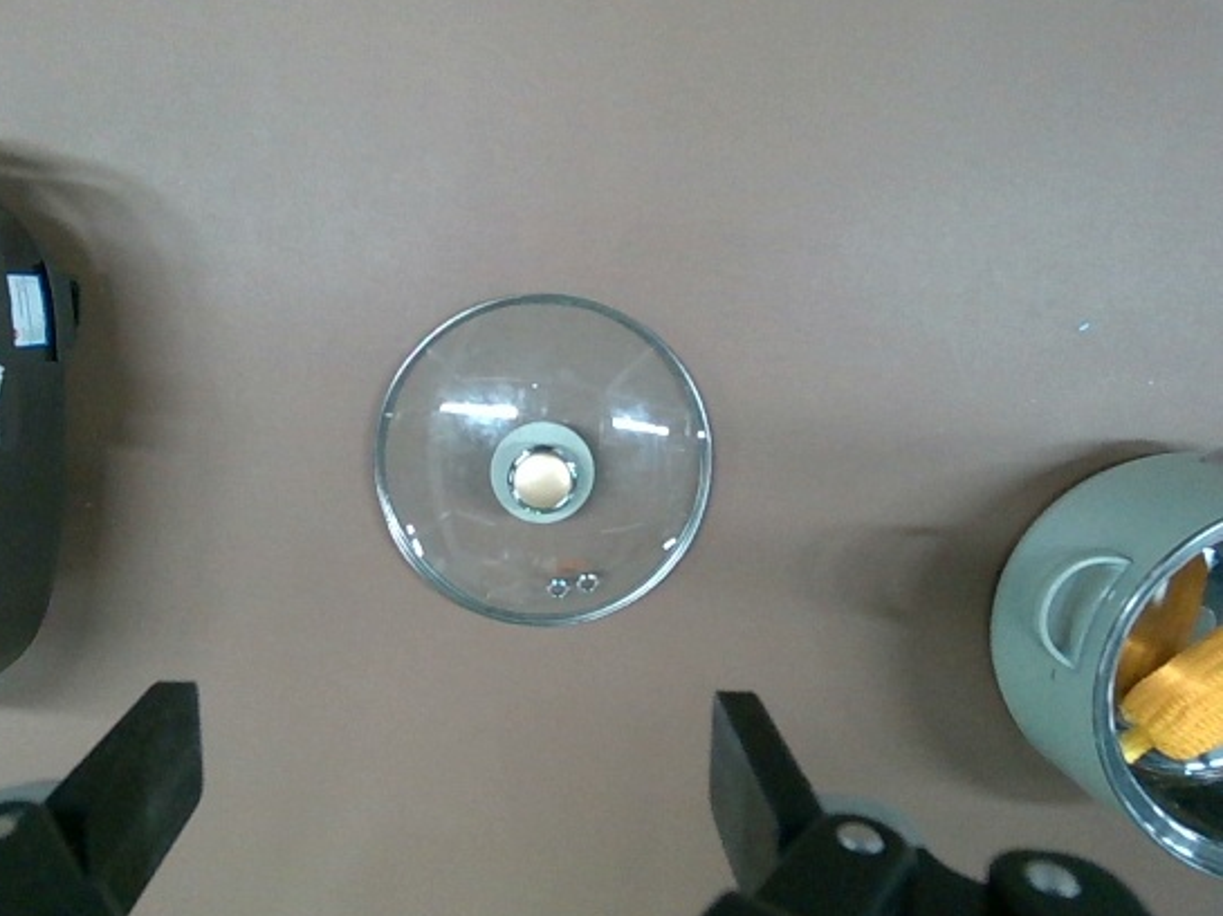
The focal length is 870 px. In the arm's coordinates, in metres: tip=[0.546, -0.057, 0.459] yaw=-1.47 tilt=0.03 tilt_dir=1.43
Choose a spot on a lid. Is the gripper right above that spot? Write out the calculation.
Lid: at (541, 438)
Going straight down, the gripper lands at: (518, 452)
Error right in the image: about 0.016 m
Error up in the image: about 0.008 m
Image right, in the arm's axes = (cos(yaw), sin(yaw)) = (cos(-1.47), sin(-1.47)) = (0.101, -0.995)
Image up, in the arm's axes = (-sin(yaw), cos(yaw)) = (0.995, 0.101)
Move = error right * image right + error up * image up = 0.016 * (0.101, -0.995) + 0.008 * (0.995, 0.101) = (0.010, -0.015) m
Goal = tip + move = (0.546, -0.057) + (0.010, -0.015) = (0.556, -0.072) m
Length of the move = sqrt(0.010^2 + (-0.015)^2) = 0.018 m
Lined up (within 0.02 m)? 0.018 < 0.02, so yes
